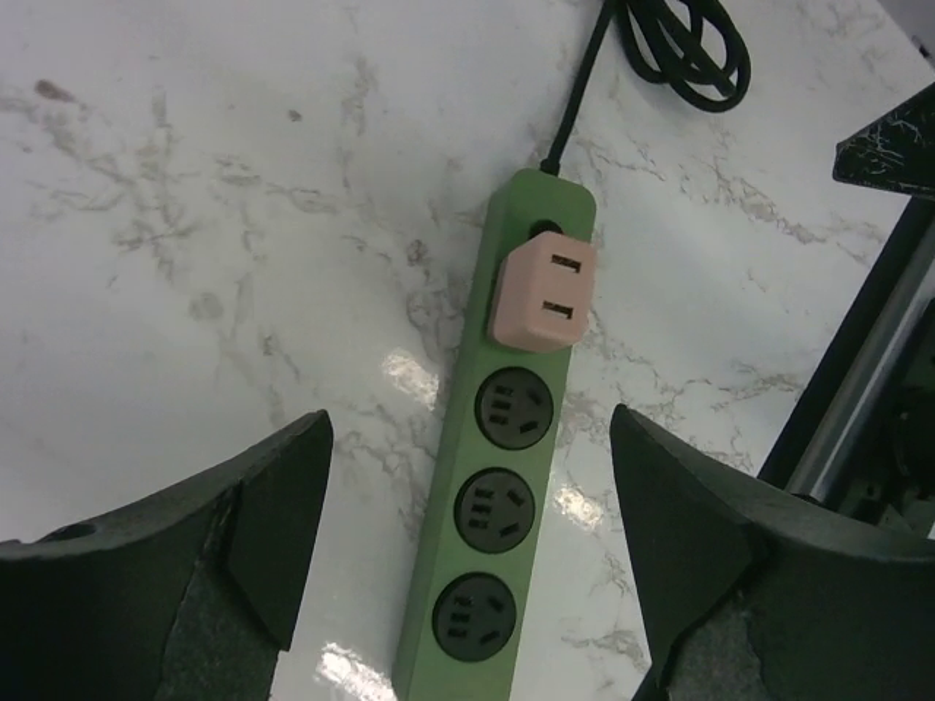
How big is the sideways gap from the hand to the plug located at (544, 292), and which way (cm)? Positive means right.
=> 2.7
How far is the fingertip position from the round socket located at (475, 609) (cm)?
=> 12.6
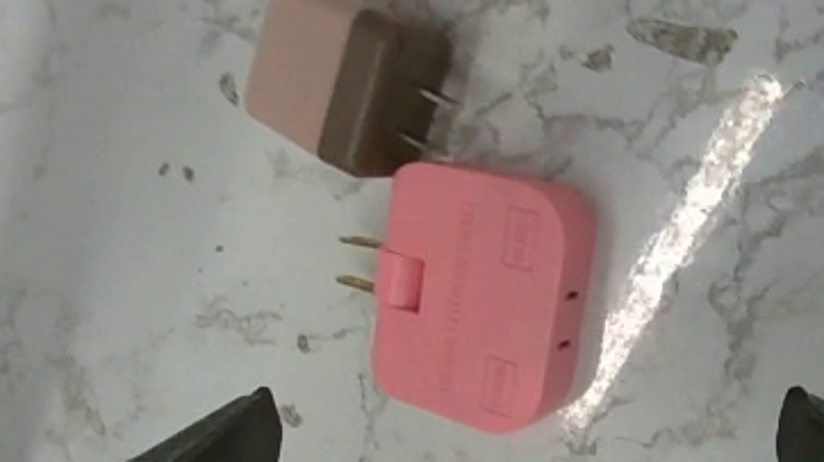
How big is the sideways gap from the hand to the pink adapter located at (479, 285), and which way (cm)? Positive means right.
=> -1.2
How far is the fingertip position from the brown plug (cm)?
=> 11.3
